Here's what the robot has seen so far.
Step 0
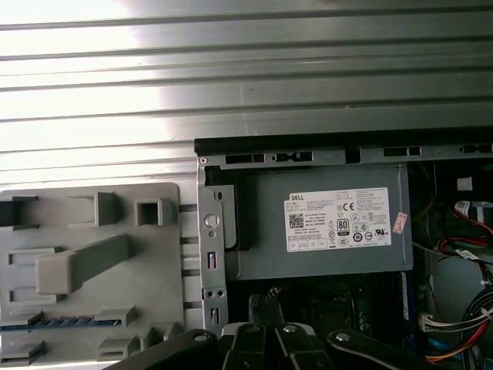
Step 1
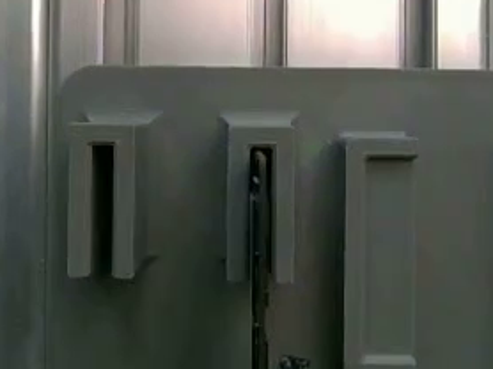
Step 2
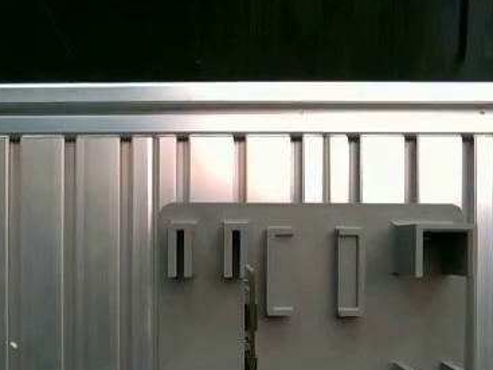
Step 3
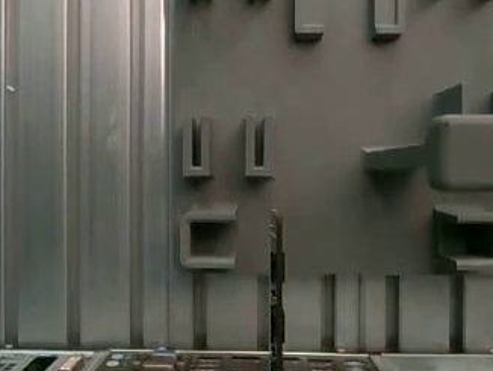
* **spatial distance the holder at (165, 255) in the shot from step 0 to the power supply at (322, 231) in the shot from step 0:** 21.8 cm
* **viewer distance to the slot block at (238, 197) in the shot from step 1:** 16.4 cm
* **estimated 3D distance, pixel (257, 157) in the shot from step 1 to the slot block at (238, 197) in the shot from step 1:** 1.1 cm
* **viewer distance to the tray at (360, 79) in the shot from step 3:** 36.1 cm
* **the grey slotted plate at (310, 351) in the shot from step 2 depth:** 35.6 cm
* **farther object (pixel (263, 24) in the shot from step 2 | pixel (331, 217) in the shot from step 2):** pixel (263, 24) in the shot from step 2
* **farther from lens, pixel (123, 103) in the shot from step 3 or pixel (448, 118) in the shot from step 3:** pixel (123, 103) in the shot from step 3
